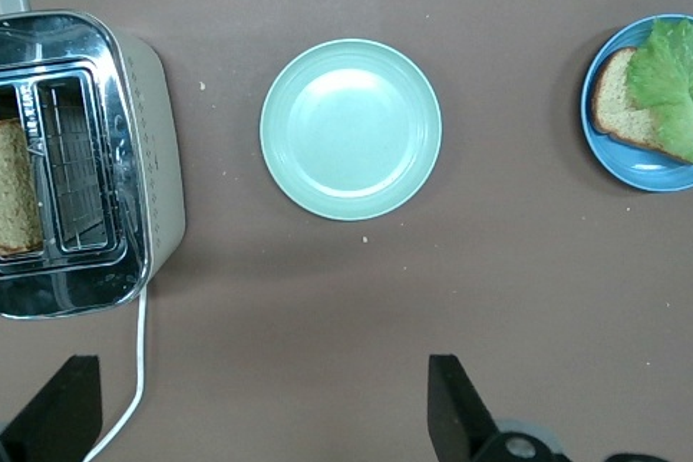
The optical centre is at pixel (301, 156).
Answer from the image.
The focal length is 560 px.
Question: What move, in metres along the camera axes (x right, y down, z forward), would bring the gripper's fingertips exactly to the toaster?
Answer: (-0.162, -0.119, 0.272)

